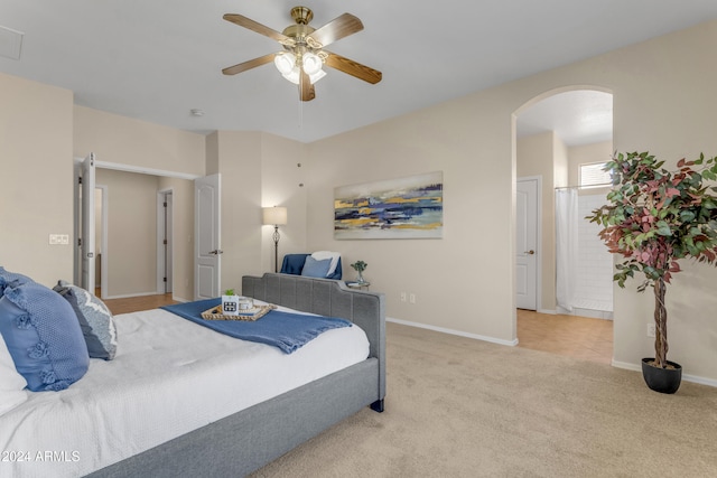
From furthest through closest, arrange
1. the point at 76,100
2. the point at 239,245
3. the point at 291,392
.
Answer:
the point at 239,245, the point at 76,100, the point at 291,392

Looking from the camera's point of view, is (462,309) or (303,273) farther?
(303,273)

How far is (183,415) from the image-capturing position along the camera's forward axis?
4.44ft

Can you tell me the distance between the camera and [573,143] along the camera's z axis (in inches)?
217

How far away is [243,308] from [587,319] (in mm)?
4681

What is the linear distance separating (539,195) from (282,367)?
4.96 meters

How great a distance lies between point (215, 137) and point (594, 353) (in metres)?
5.34

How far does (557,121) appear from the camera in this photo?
465 centimetres

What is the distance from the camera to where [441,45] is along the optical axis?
2.89 metres

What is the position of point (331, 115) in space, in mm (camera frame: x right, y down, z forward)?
(-354, -1592, 4539)

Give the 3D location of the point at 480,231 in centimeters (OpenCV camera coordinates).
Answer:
(134, -9, 388)

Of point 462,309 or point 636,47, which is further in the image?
point 462,309

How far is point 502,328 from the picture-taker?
3.68 m

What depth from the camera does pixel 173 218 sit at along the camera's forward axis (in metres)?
6.31

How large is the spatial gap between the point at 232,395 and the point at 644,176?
3.00 meters

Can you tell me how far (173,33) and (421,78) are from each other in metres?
2.22

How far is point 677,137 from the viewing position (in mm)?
2748

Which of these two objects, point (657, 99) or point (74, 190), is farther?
point (74, 190)

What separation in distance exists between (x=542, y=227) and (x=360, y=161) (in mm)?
2953

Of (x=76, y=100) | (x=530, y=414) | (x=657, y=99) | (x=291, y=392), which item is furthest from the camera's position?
(x=76, y=100)

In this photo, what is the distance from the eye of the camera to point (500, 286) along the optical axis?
3.71 meters

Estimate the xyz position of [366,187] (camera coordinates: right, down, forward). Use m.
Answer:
(0.12, -0.73, 4.96)

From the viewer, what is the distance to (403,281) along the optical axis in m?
4.57
